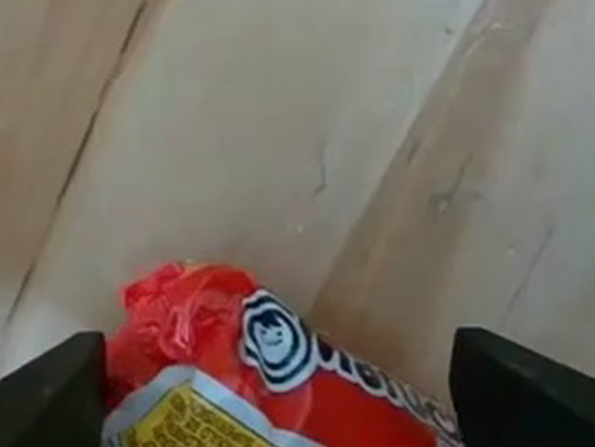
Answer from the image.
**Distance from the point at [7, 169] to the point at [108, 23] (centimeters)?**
Estimated: 2.6 cm.

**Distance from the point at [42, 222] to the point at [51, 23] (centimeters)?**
Estimated: 3.0 cm.

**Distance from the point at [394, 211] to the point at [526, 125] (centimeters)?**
Estimated: 2.6 cm.

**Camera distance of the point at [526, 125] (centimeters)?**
Depth: 12.3 cm.

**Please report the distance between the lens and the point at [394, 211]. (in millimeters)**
I'd say 122 mm.

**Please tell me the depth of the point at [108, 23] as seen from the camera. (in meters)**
It's roughly 0.097 m from the lens.

